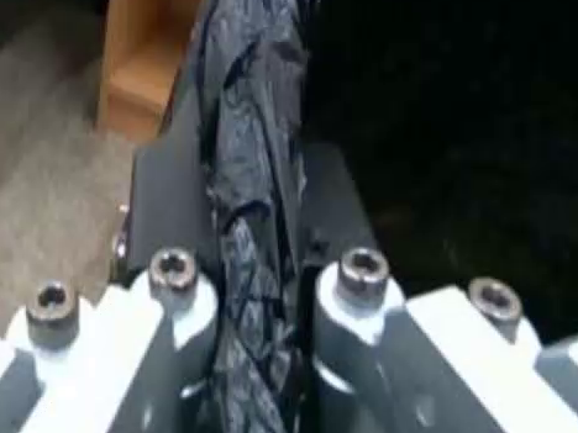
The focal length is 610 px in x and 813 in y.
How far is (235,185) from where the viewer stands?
102mm

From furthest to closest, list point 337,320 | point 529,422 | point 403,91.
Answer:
1. point 403,91
2. point 337,320
3. point 529,422

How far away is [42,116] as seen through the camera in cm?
87.6

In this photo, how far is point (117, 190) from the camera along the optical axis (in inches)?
32.33

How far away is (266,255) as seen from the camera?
9.9cm

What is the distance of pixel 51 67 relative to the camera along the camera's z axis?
975mm

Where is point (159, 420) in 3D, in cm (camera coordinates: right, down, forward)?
(-1.9, 2.2, 8.7)

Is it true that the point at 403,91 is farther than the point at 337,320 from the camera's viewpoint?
Yes

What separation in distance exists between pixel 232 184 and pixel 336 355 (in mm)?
26

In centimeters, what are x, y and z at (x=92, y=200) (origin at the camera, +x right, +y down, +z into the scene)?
(-26.6, -1.5, 78.4)

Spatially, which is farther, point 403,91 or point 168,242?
point 403,91

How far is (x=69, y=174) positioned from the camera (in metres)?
0.804

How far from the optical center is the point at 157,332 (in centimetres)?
8.4

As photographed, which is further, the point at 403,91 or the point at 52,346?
the point at 403,91

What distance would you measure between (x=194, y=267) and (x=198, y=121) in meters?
0.031

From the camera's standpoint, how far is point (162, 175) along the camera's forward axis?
113mm

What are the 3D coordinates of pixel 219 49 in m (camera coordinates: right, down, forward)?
(-0.013, -0.024, 0.112)

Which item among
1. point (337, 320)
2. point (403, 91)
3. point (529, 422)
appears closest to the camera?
point (529, 422)

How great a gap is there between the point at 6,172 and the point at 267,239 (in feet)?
2.522

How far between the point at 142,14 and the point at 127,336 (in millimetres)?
924

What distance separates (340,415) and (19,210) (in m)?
0.722

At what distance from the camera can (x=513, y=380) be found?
0.079 m
